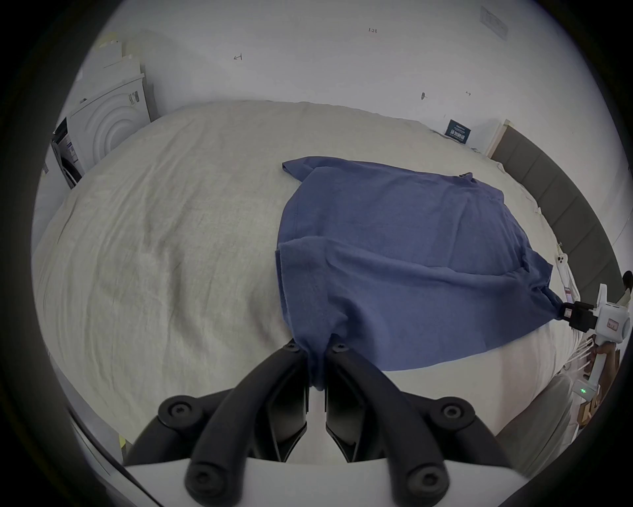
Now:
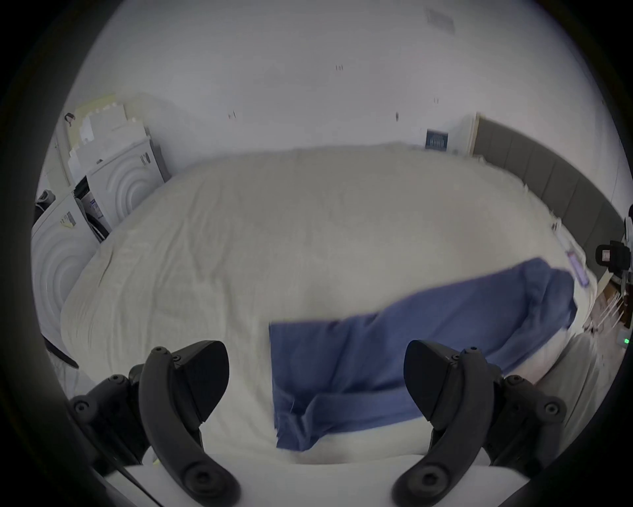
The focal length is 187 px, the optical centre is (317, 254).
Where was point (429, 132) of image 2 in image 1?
[452, 122]
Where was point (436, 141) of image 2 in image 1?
[457, 133]
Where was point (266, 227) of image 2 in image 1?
[246, 182]
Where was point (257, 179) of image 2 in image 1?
[250, 125]
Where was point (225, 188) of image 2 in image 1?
[209, 131]
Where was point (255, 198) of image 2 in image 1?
[241, 145]
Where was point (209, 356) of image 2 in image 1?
on the gripper
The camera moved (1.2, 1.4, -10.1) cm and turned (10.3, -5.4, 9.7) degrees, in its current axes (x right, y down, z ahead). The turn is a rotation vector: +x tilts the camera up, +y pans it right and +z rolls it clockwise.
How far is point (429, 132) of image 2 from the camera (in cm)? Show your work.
Match in image 1: (452, 122)
Lens distortion: too large to triangulate
Depth by eye ~ 89.5 cm
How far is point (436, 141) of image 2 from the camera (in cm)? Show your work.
Match in image 1: (457, 133)
Lens distortion: too large to triangulate
Depth by eye ~ 92.9 cm
